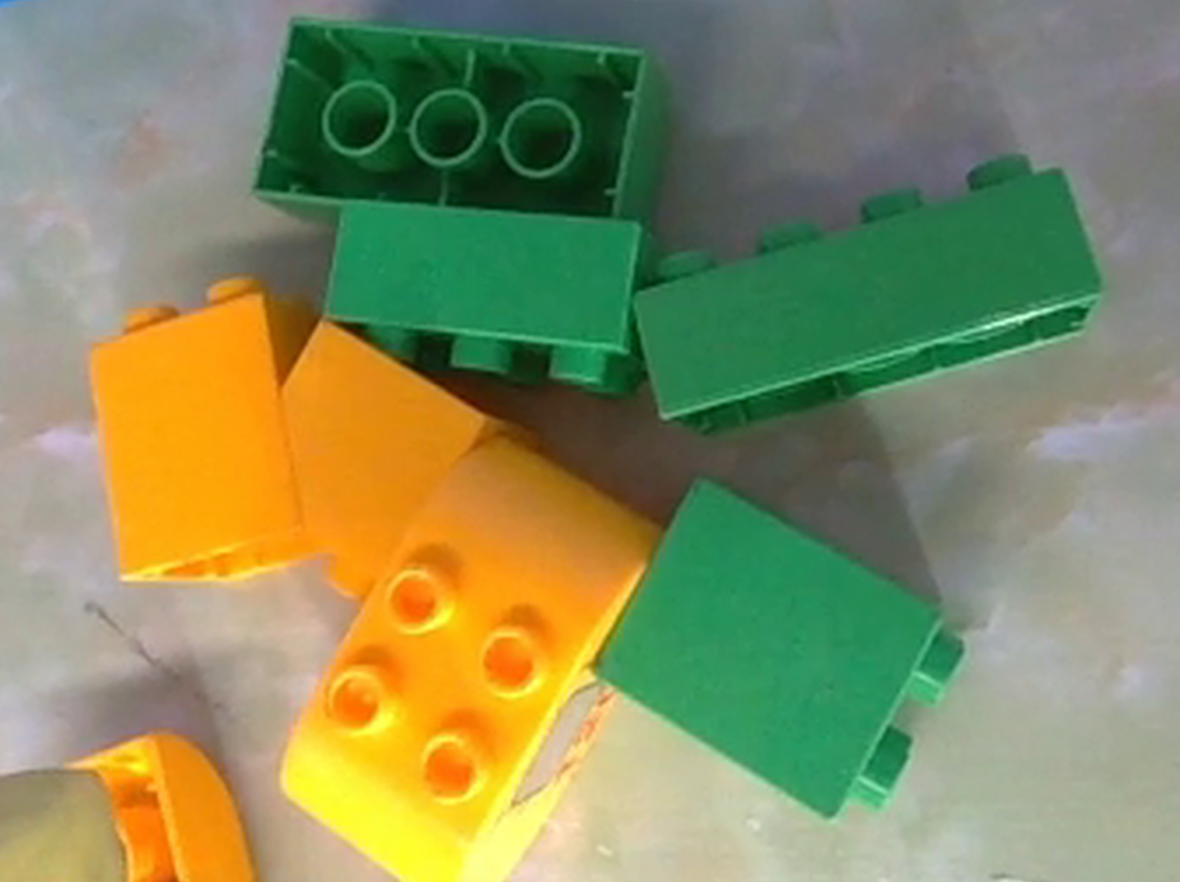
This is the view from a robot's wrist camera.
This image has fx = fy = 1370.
The orange-yellow brick near <439, 740> stays put; if you carried the green brick near <758, 638> there, would you move it right or left across the image?
left
Is the width of the green brick near <758, 638> larger than 0.074 m?
nope
